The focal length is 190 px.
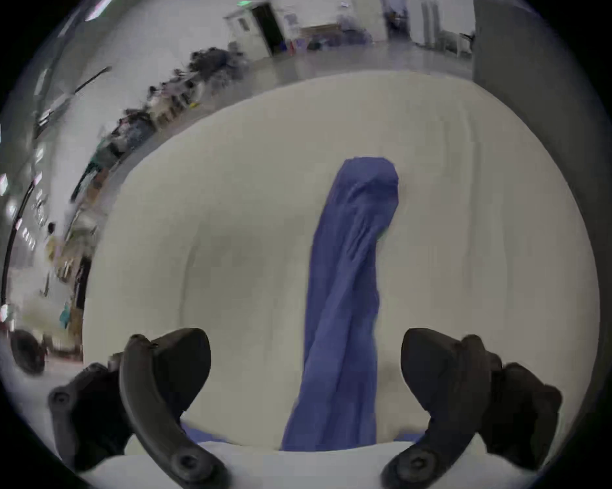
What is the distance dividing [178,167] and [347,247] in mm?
591

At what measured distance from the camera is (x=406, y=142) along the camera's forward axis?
0.911ft

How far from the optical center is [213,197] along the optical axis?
34.0cm

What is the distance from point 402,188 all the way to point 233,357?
331 millimetres

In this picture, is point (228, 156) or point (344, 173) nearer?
point (344, 173)

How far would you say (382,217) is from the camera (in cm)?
23.3

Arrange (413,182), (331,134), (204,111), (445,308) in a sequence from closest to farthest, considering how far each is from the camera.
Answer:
(445,308) < (413,182) < (331,134) < (204,111)

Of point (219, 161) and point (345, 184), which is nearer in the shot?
point (345, 184)

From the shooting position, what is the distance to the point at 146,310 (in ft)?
0.89

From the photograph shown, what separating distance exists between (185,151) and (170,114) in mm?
4871

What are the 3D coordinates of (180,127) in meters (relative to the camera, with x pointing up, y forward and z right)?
(2.182, 2.491, -2.323)

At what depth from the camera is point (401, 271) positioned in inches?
7.85

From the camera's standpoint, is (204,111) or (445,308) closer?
(445,308)

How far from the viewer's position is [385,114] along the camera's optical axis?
0.33 metres

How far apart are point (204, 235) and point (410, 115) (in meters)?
0.50

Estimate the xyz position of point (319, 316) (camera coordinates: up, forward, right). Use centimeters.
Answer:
(-8.3, 20.5, 1.5)

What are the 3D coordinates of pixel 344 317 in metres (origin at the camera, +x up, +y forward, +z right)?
(-0.081, 0.194, 0.043)

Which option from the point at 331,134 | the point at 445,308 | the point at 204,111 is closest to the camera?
the point at 445,308

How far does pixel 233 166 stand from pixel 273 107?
287 mm

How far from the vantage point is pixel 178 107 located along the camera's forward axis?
3.17 meters

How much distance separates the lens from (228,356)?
204mm

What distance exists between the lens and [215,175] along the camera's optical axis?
1.234 feet

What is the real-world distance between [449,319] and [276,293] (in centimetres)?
21.5
